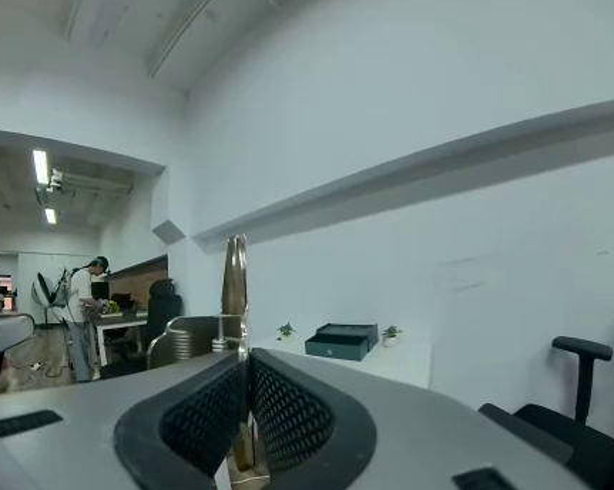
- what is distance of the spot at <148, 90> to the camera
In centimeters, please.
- about 146.8cm
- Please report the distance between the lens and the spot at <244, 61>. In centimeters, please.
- about 136.7cm
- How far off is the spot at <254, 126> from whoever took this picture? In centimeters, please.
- about 125.9cm
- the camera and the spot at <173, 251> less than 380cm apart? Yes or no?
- yes
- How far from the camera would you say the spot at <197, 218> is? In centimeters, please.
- about 155.6cm
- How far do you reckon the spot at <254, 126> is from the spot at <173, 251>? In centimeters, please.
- about 133.5cm
